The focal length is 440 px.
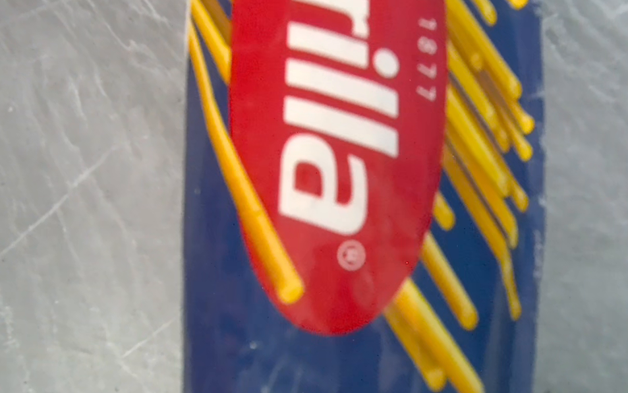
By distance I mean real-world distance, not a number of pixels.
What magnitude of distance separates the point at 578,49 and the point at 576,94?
12mm

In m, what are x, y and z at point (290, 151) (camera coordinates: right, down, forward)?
(-0.003, -0.006, 0.063)

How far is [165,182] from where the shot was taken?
4.70 inches

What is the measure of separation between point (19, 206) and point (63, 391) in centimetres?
4.6

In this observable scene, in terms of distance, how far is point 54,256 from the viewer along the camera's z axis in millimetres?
120

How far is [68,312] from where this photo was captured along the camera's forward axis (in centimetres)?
11.7

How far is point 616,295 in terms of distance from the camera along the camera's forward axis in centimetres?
9.9

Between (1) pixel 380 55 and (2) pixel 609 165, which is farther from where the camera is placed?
(2) pixel 609 165

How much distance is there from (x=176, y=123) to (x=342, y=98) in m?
0.070

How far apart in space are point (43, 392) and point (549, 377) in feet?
0.403

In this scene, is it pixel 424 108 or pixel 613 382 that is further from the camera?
pixel 613 382

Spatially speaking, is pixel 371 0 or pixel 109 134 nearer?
pixel 371 0

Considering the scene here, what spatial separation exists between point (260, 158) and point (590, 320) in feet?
0.288

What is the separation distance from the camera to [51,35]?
13.1 cm

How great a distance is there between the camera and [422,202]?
6.2 centimetres

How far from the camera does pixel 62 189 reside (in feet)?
0.403

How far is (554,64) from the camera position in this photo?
11.0 centimetres

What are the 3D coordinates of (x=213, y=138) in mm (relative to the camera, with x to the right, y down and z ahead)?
(-14, -8, 67)

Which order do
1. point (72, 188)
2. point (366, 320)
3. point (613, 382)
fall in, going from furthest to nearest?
point (72, 188)
point (613, 382)
point (366, 320)

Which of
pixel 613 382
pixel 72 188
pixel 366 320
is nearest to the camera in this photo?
pixel 366 320

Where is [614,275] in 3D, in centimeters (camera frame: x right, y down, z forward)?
(7.3, 1.8, 10.0)

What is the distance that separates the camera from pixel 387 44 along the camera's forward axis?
6.6 cm

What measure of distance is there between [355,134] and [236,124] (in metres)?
0.017
